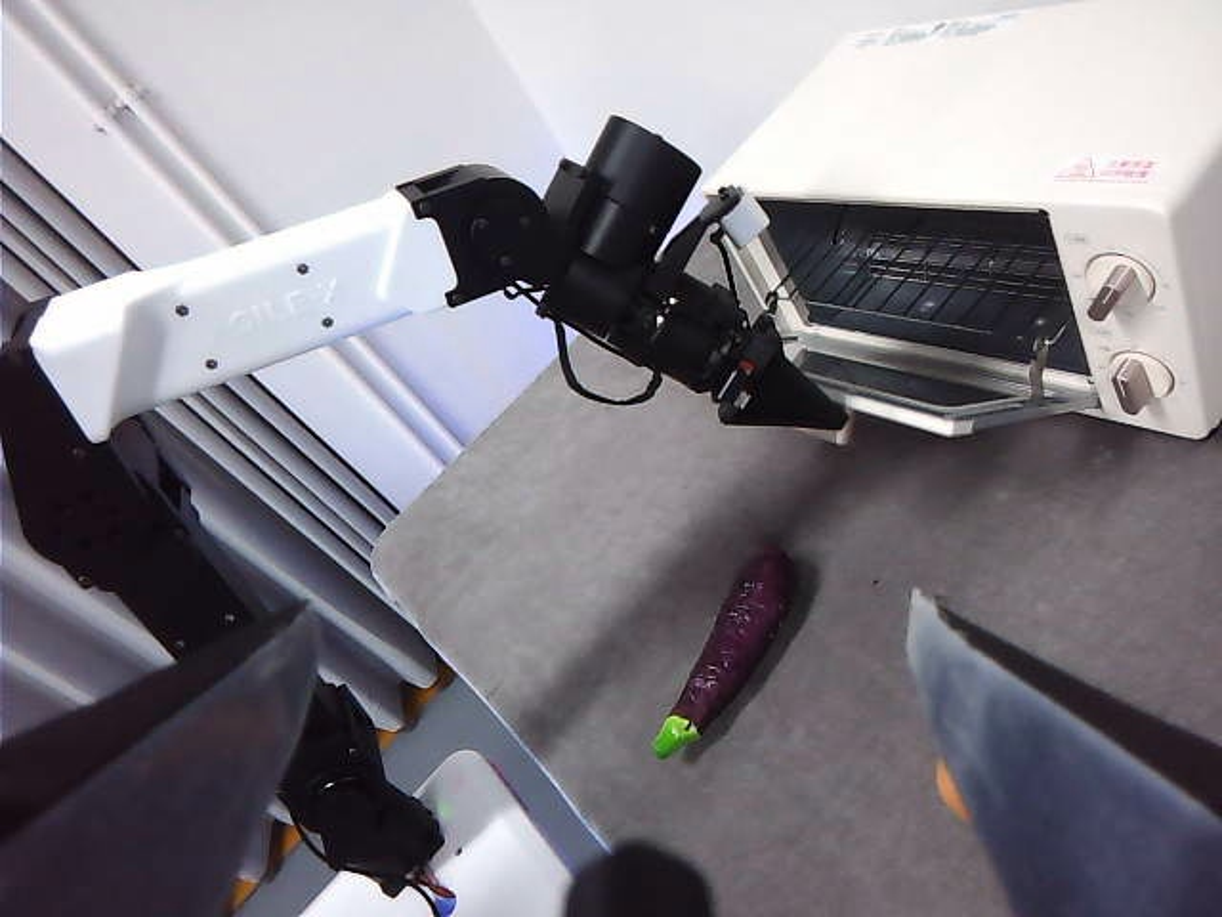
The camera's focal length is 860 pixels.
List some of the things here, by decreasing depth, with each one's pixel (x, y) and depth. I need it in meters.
1. purple eggplant: [749, 619]; 0.600 m
2. white toaster oven: [1001, 218]; 0.504 m

